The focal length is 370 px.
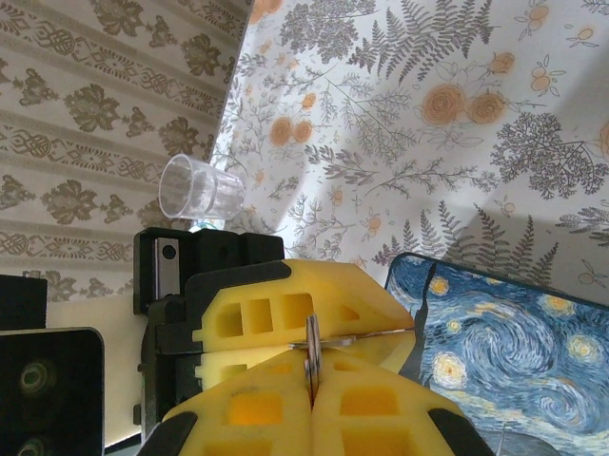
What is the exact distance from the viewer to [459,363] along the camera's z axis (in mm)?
238

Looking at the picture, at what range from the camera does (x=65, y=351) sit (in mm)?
109

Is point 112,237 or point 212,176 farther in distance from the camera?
point 112,237

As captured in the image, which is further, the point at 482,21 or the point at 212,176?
the point at 212,176

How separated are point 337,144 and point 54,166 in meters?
0.399

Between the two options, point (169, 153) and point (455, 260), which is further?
point (169, 153)

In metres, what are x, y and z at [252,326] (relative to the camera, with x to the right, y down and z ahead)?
(-0.017, 0.031, 0.115)

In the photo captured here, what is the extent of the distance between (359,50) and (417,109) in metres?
0.113

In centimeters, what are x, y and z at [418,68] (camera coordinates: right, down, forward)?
(11.1, -15.9, 36.9)

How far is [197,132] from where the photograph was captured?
2.133ft

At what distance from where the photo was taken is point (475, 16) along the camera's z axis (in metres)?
0.337

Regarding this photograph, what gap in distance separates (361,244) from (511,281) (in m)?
0.178

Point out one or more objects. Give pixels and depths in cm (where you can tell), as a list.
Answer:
- ring (312, 347)
- box (513, 352): 21.9 cm
- small clear glass (200, 189)

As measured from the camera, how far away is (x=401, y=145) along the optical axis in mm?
372

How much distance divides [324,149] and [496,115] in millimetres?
187

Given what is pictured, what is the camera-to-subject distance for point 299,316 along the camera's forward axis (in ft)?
0.369

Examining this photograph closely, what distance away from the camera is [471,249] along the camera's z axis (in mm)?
315

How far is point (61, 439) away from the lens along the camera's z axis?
0.104 m
